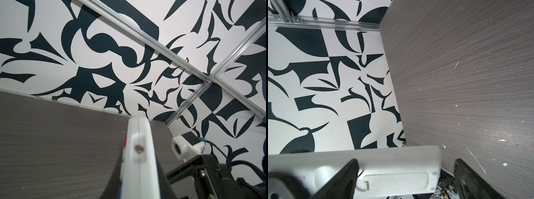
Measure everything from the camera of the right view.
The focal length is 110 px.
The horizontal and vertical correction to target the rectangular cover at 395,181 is 1 centimetre to the left and 2 centimetres down.
